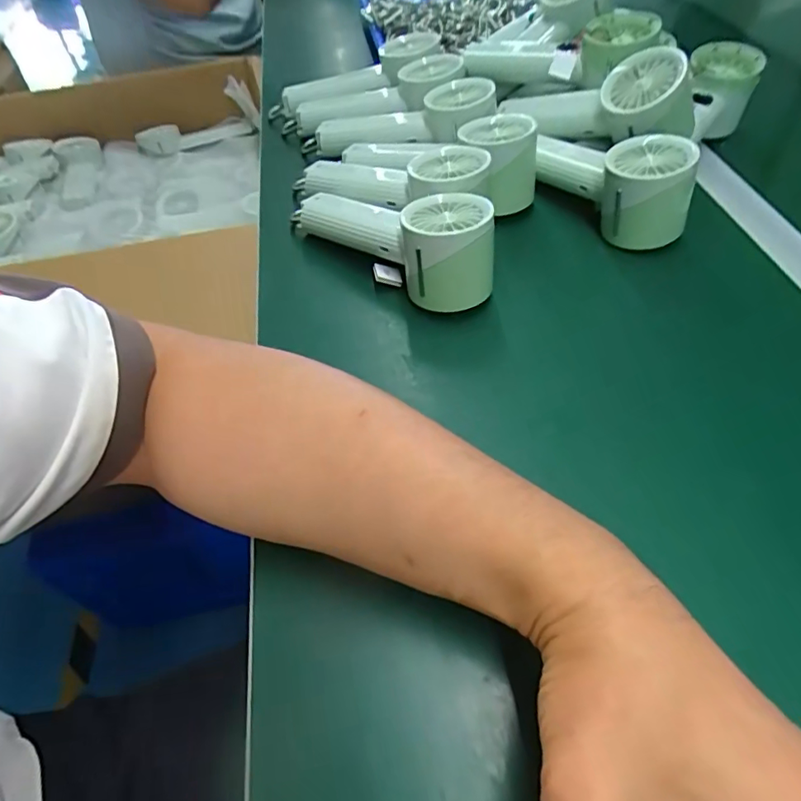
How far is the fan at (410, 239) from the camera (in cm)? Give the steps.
Opposite edges: (293, 225), (494, 227)
True span ≈ 15.3 cm
Apparent span = sqrt((494 - 293)^2 + (227 - 225)^2) = 201 px
Focal length ≈ 520 px
Distance = focal length * true span / apparent span = 520 * 15.3 / 201 = 39.6 cm
